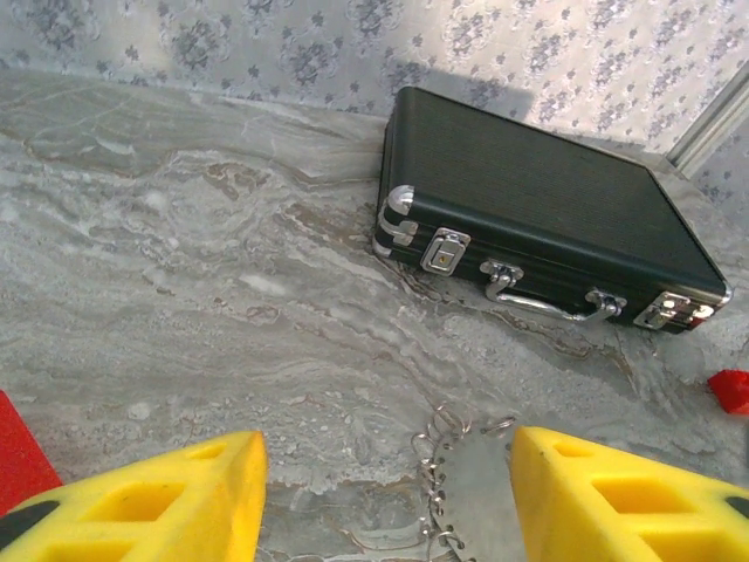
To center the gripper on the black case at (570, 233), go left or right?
right
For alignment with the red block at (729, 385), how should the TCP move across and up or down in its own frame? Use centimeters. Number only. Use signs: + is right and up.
[+28.7, -16.9]
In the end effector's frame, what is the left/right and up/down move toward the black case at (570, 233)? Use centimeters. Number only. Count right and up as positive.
[+14.4, -4.9]
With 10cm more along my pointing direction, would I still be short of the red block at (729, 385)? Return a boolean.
True
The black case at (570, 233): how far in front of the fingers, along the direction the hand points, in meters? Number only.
0.272
